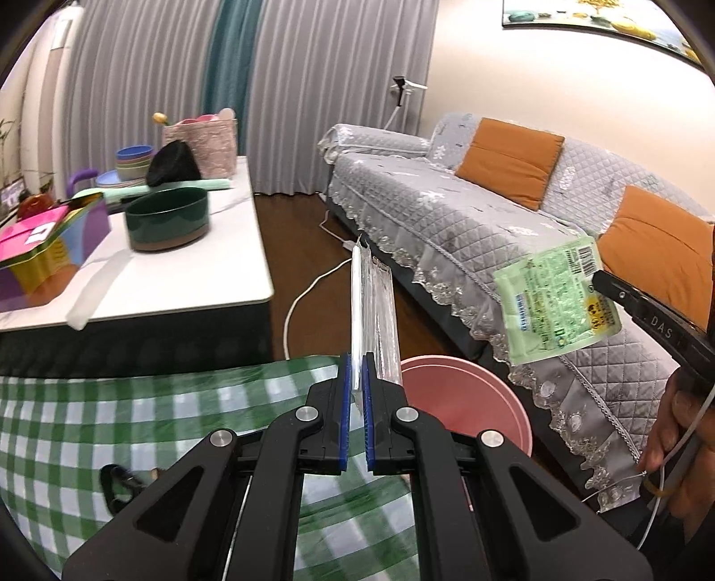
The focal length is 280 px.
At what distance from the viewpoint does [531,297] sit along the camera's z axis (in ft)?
0.726

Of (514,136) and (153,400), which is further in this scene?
(514,136)

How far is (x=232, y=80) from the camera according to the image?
1288 mm

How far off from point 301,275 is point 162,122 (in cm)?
77.2

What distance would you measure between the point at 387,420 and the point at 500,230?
645 millimetres

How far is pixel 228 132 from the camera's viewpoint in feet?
1.993

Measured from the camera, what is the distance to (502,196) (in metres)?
1.071

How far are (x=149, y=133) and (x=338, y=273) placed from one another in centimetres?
170.9

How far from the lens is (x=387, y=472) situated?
66mm

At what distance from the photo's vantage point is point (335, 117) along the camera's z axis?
1.793 metres

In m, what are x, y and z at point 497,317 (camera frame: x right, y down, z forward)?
(0.340, 0.062, 0.606)

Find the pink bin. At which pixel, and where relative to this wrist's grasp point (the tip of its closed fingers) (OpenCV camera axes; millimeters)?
[464,402], offset (185, 157, 294)

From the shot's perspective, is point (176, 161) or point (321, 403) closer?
point (321, 403)

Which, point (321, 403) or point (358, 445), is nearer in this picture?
point (321, 403)

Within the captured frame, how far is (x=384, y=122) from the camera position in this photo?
192.4 centimetres

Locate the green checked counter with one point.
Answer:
(135, 421)

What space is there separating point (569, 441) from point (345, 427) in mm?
619

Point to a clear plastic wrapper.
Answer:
[373, 313]

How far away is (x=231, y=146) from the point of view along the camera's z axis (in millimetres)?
642

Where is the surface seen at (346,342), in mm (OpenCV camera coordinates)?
(-33, 151, 805)
